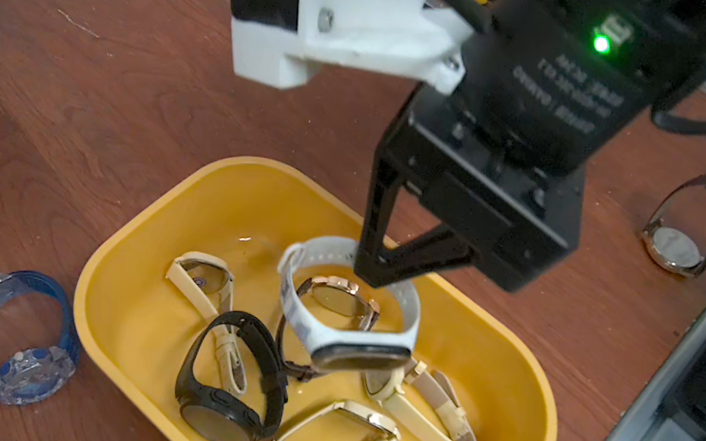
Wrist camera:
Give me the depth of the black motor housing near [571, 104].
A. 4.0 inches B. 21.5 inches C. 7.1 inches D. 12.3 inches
C.

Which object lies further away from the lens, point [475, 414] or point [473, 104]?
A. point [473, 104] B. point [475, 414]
B.

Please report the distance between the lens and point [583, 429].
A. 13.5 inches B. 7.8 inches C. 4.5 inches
A.

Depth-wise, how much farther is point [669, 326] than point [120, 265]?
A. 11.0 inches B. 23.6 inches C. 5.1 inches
C.

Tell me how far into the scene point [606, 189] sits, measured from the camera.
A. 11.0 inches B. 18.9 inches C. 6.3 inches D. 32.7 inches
B.

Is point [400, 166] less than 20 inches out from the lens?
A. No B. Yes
B.

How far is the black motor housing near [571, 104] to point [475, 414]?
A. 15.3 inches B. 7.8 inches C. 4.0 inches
B.

